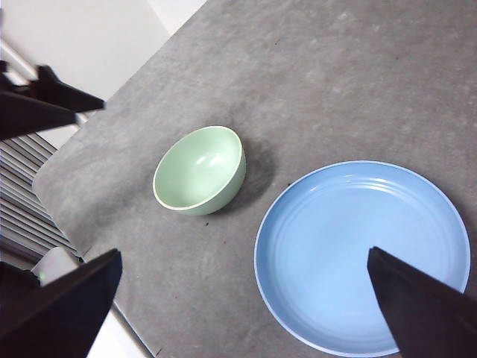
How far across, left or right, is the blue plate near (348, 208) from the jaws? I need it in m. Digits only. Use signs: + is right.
+0.114
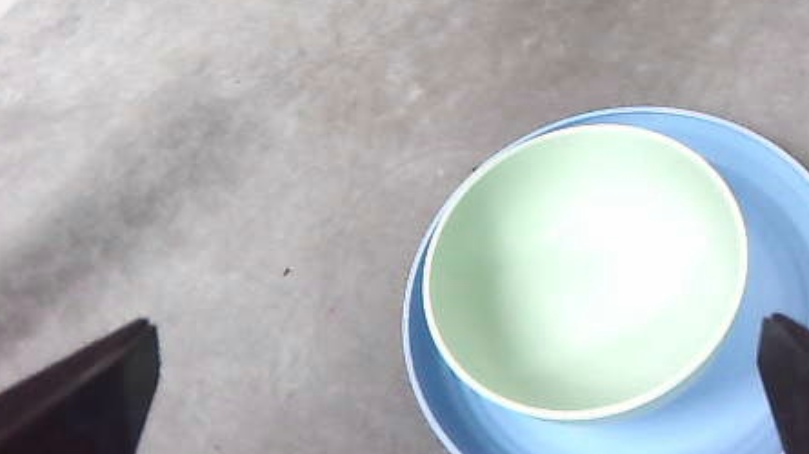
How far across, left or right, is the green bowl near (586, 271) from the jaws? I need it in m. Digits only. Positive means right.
+0.060
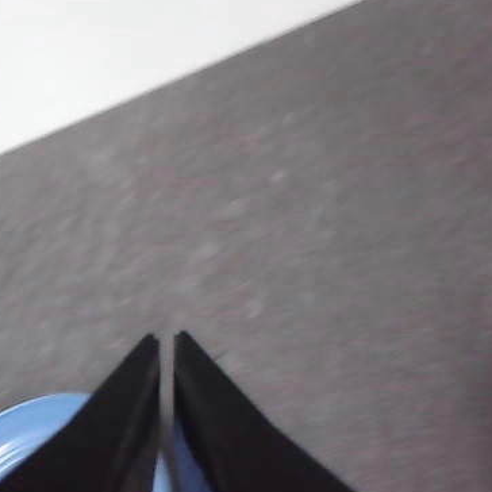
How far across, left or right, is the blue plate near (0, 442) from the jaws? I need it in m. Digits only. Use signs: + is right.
-0.102
